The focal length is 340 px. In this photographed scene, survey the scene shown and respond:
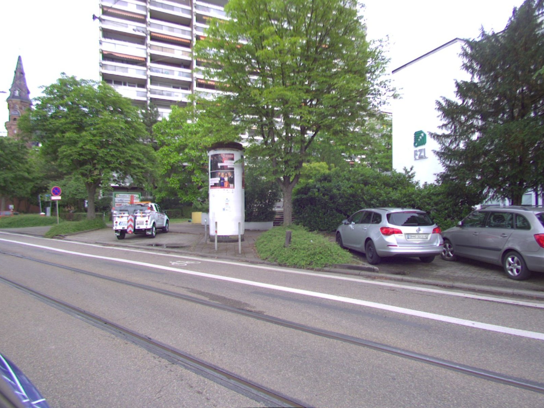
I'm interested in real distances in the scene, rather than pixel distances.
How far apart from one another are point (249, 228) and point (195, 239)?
3699mm

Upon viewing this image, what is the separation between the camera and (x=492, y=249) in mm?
7722

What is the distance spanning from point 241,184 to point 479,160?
9.18 meters

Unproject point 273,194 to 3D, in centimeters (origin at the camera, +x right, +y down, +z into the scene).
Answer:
(10, -51, 2009)

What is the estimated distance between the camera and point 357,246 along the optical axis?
394 inches

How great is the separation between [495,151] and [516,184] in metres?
1.34

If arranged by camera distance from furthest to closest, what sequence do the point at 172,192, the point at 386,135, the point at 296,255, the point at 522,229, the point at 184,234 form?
the point at 386,135 > the point at 172,192 > the point at 184,234 > the point at 296,255 > the point at 522,229

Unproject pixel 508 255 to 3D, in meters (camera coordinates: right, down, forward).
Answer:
(5.14, 1.09, 7.26)

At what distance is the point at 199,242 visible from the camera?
49.4ft

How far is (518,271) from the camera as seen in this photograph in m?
6.83

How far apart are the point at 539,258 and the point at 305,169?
26.4 ft

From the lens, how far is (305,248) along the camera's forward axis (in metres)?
9.69

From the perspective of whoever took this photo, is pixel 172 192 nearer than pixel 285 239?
No

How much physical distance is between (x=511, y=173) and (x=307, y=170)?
6.90 meters

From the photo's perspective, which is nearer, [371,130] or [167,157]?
[371,130]

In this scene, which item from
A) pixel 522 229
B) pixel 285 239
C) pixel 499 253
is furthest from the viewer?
pixel 285 239

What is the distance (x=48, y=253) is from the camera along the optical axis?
12993mm

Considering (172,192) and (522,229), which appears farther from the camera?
(172,192)

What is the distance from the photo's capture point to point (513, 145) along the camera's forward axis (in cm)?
1093

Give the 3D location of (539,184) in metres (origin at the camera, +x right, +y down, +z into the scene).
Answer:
(9.10, -0.66, 11.32)

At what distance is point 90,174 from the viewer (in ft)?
84.0

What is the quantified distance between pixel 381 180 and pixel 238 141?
25.4 ft

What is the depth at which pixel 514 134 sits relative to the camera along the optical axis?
411 inches
